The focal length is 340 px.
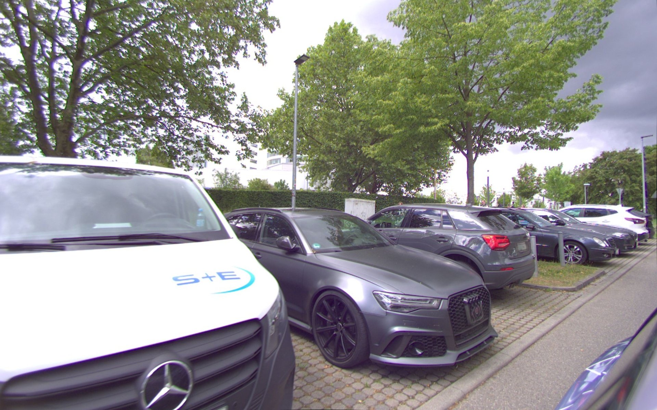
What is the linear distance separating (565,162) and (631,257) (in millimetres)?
32272

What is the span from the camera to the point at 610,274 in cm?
740

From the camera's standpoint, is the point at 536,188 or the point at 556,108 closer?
the point at 556,108

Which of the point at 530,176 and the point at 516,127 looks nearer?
the point at 516,127

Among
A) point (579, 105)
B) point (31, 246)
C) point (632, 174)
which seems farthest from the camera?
point (632, 174)

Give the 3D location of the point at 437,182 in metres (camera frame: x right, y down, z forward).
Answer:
(11.14, -1.73, 33.47)

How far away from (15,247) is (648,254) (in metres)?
14.8

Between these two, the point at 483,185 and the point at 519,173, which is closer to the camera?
the point at 519,173

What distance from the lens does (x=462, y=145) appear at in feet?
31.9

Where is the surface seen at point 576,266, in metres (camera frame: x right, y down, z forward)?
(5.60, 1.39, 7.52)

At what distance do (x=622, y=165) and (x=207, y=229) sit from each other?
2324 inches

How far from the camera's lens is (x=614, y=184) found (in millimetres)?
45392

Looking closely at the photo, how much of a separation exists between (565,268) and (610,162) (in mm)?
51391

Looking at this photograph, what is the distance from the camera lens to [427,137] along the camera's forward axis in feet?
31.1

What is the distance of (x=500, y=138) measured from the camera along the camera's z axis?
937cm

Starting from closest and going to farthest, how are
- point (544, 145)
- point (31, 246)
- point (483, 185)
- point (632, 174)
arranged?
1. point (31, 246)
2. point (544, 145)
3. point (632, 174)
4. point (483, 185)

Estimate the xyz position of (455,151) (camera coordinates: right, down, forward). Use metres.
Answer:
(3.86, -1.41, 9.95)

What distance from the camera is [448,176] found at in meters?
34.0

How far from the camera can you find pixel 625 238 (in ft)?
33.4

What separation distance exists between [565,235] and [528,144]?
250 cm

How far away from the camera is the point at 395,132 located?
8082 millimetres

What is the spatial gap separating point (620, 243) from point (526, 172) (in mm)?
23448

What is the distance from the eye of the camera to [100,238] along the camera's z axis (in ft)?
6.36
